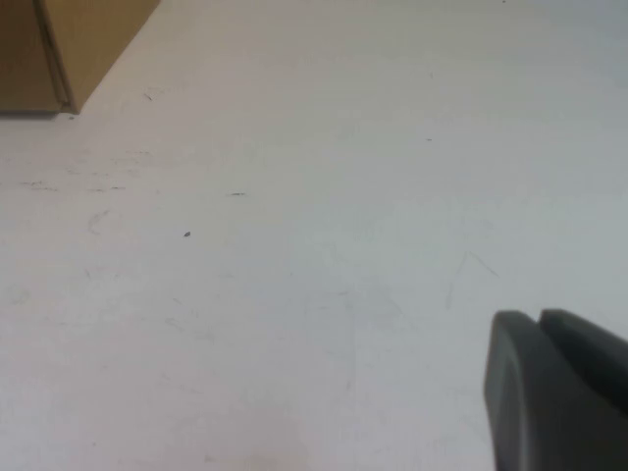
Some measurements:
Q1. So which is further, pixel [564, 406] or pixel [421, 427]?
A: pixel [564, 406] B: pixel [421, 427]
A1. B

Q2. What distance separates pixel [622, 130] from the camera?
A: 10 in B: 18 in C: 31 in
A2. B

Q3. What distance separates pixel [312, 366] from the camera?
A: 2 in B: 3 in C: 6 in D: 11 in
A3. D

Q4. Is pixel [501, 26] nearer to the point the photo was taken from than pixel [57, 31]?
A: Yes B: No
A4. B

